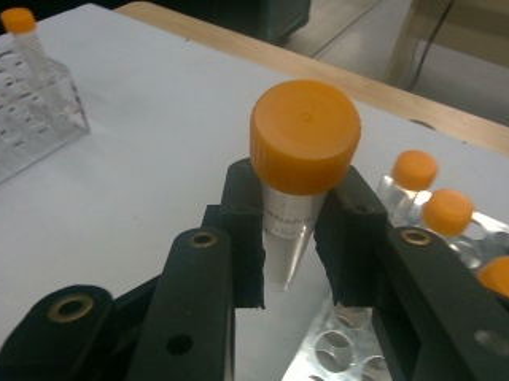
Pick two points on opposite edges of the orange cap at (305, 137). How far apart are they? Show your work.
True size ≈ 2.7 cm
Edges: (305, 80), (305, 194)
Size in the image = 194 − 80 = 114 px
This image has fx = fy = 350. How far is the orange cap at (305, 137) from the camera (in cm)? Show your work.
Distance from the camera = focal length × true size ÷ size in the image = 350 × 2.7 ÷ 114 = 8.3 cm
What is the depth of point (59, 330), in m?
0.055
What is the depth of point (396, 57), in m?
1.504
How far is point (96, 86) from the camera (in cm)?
41.1
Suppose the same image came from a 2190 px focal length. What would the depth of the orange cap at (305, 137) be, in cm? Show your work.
Distance from the camera = focal length × true size ÷ size in the image = 2190 × 2.7 ÷ 114 = 51.9 cm
